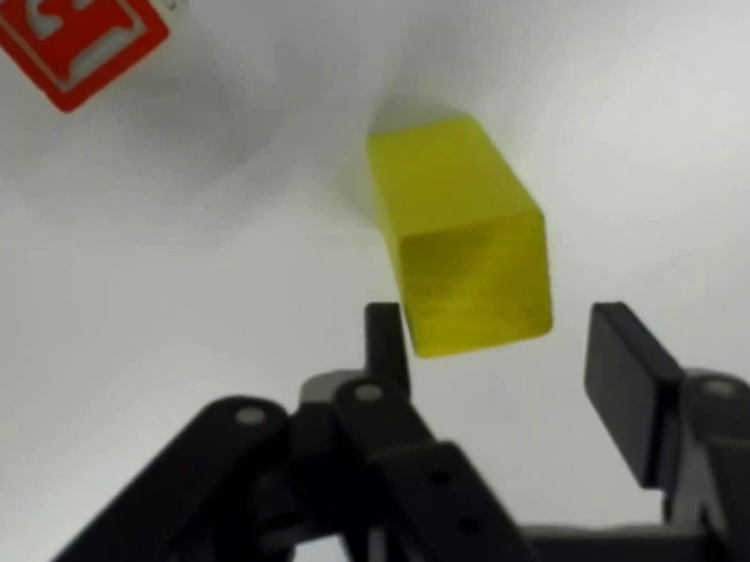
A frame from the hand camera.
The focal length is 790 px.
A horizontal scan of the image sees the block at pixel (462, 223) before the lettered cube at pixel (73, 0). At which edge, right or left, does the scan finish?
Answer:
Left.
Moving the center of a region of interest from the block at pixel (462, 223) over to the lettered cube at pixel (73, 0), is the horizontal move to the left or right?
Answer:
Left.
